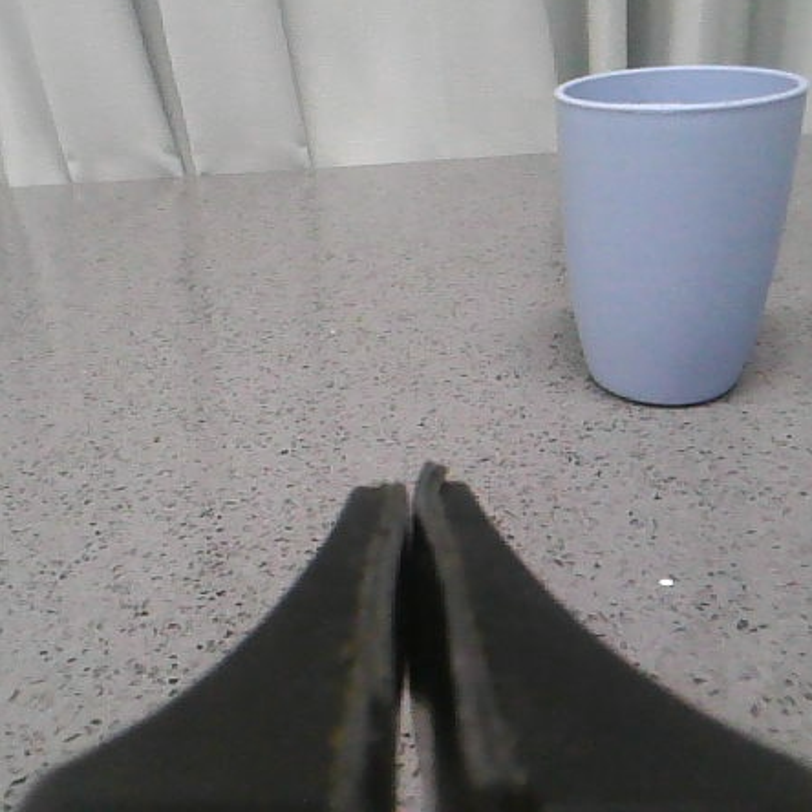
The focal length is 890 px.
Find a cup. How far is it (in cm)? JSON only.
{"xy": [675, 154], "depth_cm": 26.1}
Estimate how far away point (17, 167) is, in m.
0.68
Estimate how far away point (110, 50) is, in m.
0.63
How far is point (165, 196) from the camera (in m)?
0.63
